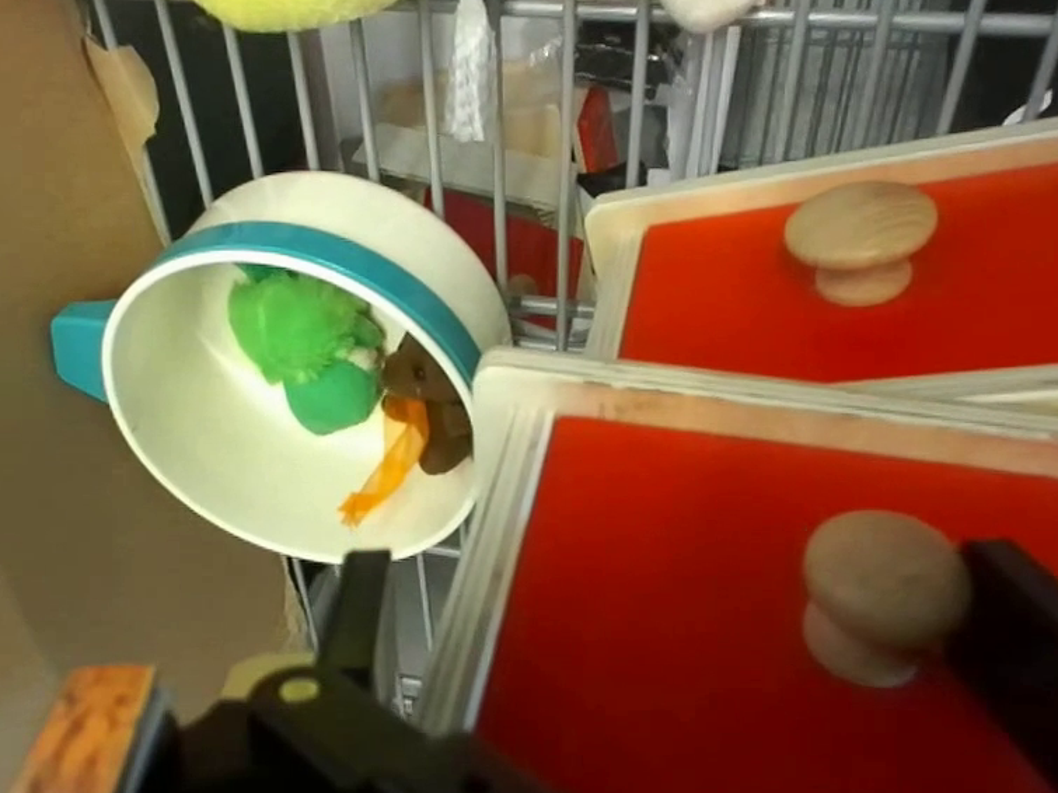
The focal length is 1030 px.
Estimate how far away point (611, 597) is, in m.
0.175
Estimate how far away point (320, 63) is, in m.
0.307
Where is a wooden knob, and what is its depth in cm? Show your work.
Position in the image: (877, 589)
Edges: (884, 688), (888, 512)
Size in the image = √((888 − 884)² + (688 − 512)²) = 176 px
Actual size ≈ 2.7 cm
Depth = focal length × actual size / size in the image = 1030 × 2.7 / 176 = 15.8 cm
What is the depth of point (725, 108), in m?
0.689
